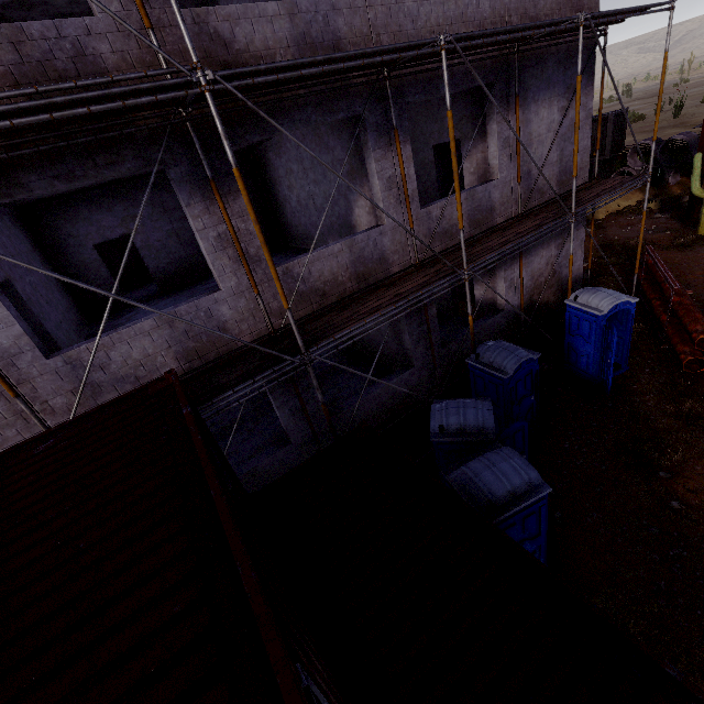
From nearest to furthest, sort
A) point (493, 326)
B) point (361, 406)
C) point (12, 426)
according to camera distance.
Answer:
1. point (12, 426)
2. point (361, 406)
3. point (493, 326)

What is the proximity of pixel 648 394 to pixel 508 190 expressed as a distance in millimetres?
6549

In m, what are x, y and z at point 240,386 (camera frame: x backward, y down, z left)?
(-5.56, 0.55, 1.76)

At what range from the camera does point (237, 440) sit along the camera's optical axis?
1088 cm

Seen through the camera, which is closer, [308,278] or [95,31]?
[95,31]

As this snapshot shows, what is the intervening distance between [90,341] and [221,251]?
2.65 metres

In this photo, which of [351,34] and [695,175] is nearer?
[351,34]

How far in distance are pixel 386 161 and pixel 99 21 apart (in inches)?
202

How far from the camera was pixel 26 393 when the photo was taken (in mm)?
5551

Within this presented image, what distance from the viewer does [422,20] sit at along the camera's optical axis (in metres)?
7.23

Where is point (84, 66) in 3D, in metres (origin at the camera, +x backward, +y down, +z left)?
(-4.85, -3.93, 3.69)

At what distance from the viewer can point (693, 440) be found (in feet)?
25.0

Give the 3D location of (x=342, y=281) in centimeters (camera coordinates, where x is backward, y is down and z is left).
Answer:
(-800, -161, 21)

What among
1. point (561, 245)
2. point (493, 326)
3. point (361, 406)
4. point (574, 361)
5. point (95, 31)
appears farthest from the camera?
point (561, 245)

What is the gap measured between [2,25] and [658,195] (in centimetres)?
2962

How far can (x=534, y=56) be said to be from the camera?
909cm

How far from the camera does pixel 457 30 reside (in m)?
7.70

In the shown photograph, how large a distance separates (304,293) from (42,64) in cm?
493

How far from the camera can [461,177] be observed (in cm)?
1412

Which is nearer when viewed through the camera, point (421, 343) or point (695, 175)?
point (421, 343)

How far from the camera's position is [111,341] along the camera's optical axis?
595 cm

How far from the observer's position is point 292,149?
1096 centimetres

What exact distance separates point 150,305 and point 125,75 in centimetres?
921
